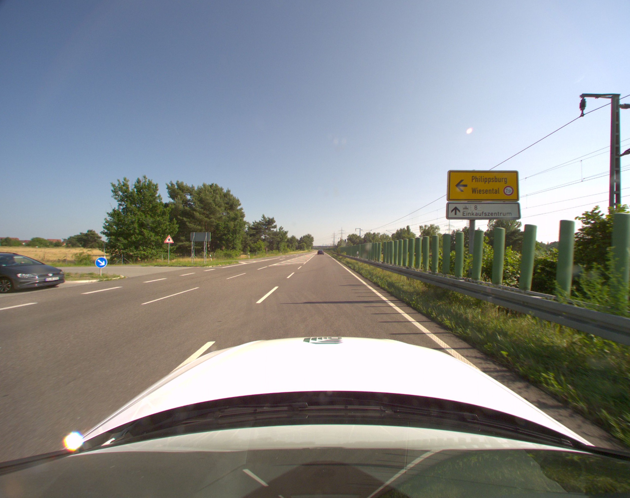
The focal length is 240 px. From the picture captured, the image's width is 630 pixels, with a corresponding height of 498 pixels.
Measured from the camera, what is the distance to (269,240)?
7124cm

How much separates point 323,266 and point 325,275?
7.86m

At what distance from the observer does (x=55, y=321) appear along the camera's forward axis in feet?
17.7

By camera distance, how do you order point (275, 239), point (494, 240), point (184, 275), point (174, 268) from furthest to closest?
point (275, 239), point (174, 268), point (184, 275), point (494, 240)

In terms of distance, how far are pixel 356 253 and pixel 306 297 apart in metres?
17.4

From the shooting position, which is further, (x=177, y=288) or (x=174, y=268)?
(x=174, y=268)

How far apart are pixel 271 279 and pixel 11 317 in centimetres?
840

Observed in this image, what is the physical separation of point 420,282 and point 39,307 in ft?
38.3

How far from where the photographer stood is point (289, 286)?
999cm

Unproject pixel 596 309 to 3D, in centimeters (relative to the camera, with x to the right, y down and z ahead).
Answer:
(339, 75, 289)

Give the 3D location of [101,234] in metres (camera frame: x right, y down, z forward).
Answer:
(-27.36, -1.68, 29.61)

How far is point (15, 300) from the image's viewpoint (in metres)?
7.88

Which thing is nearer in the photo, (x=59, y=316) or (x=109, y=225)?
(x=59, y=316)

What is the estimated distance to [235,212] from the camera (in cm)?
5167

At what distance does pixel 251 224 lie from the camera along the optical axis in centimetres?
7701

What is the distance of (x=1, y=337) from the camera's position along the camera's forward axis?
440cm

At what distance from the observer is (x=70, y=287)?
1087 centimetres

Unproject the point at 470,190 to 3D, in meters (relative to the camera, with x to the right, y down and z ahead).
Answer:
(4.45, -1.65, 6.92)

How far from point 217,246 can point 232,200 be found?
13.7m

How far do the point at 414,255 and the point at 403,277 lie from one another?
66.3 inches

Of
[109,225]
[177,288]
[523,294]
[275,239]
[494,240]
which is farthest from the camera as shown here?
[275,239]

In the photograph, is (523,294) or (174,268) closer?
(523,294)

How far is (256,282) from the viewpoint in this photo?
37.3 feet
